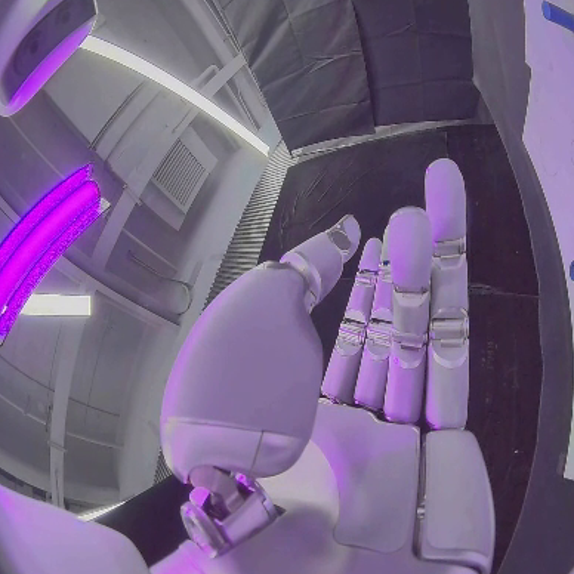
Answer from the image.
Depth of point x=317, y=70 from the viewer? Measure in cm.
about 80.7 centimetres
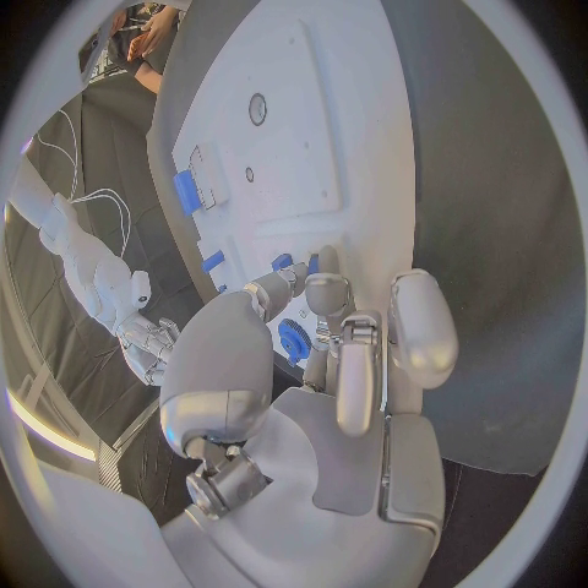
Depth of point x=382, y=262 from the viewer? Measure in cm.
about 11.0 centimetres
